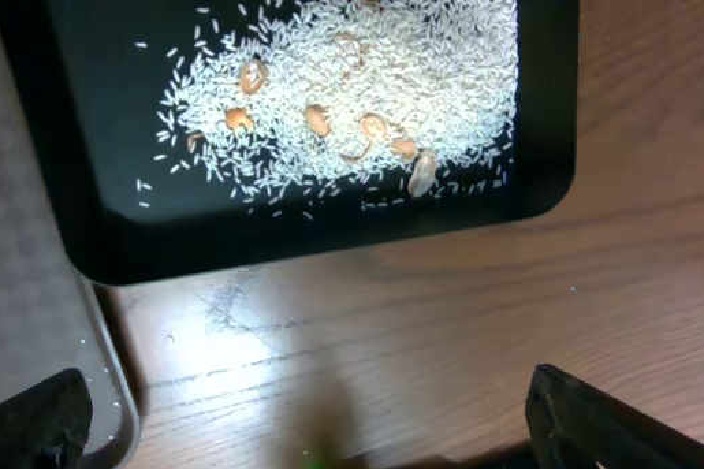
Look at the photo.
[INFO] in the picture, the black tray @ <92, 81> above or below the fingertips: above
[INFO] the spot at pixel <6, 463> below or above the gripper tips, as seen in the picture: below
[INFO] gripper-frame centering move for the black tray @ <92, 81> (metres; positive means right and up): (-0.113, 0.052)
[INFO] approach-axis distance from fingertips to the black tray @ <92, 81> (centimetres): 18.2
